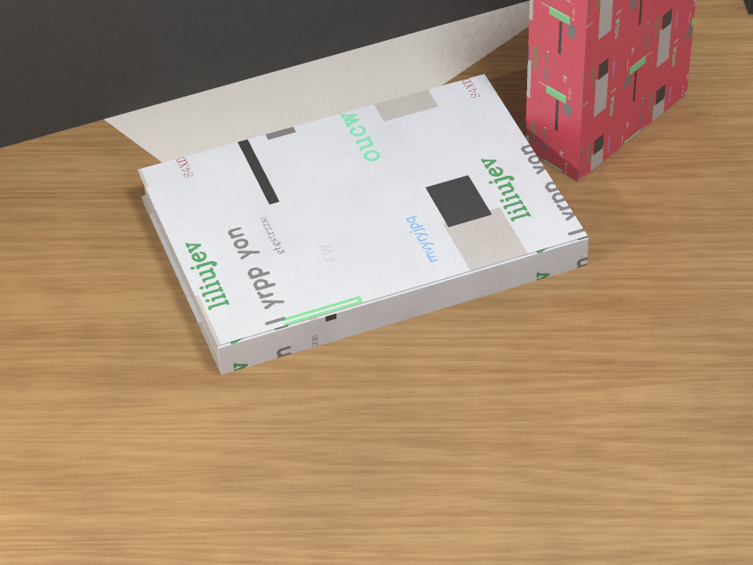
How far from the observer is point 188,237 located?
113.1 cm

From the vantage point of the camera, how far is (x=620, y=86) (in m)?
1.16

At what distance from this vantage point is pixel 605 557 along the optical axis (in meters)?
1.01

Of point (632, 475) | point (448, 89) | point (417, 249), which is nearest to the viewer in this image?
point (632, 475)

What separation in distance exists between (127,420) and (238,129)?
205 mm

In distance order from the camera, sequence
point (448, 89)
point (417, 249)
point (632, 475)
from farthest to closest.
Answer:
point (448, 89)
point (417, 249)
point (632, 475)

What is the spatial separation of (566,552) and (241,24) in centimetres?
35.9

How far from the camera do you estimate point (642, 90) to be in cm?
118.3

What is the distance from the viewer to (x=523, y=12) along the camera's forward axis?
1.27 m

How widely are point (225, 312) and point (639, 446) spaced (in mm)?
207

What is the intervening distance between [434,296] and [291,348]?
74 mm

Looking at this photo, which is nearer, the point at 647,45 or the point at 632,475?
the point at 632,475

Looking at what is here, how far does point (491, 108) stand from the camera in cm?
119.1

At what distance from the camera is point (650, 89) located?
118.9 centimetres

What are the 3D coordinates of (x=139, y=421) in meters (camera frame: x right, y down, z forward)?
(-0.111, 0.065, 1.075)

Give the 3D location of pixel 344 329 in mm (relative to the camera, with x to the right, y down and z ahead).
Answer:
(-15, 23, 1105)

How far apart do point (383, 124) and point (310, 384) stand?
16.6 cm

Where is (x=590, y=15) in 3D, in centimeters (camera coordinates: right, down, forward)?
(10.3, -12.8, 110.2)

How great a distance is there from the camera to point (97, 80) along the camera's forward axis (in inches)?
47.32

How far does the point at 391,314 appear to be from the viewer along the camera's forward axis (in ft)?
3.64

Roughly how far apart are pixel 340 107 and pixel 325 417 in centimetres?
21.6

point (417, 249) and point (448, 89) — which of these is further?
point (448, 89)
